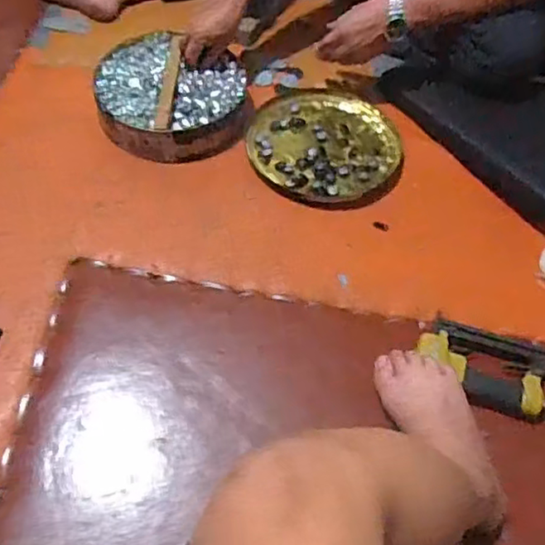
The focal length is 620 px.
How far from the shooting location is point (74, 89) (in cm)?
106.0

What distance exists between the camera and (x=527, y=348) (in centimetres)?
84.9

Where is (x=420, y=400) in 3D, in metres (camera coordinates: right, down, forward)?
(0.179, 0.156, 0.751)

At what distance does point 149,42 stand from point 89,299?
49.4cm

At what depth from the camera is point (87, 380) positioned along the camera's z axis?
2.602 ft

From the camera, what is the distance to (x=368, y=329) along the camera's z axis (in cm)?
88.0

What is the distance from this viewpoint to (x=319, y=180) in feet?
3.31

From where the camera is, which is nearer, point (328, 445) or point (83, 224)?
point (328, 445)

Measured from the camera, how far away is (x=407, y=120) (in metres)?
1.09

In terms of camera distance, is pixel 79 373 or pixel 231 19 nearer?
pixel 79 373

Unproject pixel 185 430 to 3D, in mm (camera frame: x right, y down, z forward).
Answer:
(-107, 196, 758)

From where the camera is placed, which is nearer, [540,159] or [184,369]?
[184,369]

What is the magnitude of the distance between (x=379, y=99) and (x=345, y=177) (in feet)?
0.63

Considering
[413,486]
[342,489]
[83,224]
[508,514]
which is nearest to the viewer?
[342,489]

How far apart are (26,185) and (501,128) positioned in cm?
78.0

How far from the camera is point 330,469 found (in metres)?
0.40

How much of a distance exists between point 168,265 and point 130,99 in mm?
306

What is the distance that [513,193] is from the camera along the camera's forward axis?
1029 mm

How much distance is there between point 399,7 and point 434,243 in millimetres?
384

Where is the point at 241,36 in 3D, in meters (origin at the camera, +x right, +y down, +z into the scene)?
(-0.060, -0.448, 1.194)

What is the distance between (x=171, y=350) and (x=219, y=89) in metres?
0.47

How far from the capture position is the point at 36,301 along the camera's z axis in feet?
2.78

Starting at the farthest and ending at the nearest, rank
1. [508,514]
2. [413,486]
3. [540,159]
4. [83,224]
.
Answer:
[540,159] → [83,224] → [508,514] → [413,486]
